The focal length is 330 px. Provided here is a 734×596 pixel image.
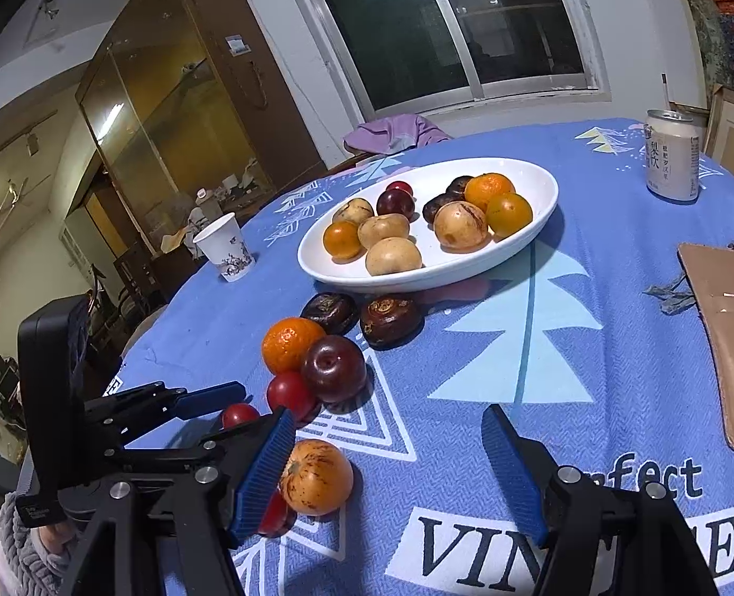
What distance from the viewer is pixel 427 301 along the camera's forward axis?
23.6 centimetres

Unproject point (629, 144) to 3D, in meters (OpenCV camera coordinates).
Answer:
(0.381, -0.244, 0.328)

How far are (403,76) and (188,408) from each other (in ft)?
5.251

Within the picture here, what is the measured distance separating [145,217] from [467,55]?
1.975 m

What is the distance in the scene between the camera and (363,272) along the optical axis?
0.291 m

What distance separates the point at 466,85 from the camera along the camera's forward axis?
1208 millimetres

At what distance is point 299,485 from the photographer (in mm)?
125

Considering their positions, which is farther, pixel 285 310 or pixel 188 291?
pixel 188 291

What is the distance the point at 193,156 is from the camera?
4.434 feet

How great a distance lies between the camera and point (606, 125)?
1.352 feet

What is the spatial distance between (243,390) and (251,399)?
0.013m

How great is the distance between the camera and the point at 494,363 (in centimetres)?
17.2

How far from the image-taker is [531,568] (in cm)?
7.9

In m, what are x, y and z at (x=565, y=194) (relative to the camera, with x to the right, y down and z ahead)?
(0.206, -0.114, 0.285)

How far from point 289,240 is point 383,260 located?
28.1 cm

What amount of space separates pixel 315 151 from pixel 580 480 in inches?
65.55

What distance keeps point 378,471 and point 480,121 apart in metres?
1.438

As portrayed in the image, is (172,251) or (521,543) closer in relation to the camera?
(521,543)

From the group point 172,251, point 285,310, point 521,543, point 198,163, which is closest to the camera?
point 521,543

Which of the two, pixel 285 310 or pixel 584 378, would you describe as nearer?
pixel 584 378

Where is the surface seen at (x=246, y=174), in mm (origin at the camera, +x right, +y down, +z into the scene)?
(-639, -661, 1555)

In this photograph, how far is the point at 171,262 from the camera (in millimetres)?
1548

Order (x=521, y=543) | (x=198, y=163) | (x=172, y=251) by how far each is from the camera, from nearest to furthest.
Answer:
(x=521, y=543) < (x=198, y=163) < (x=172, y=251)
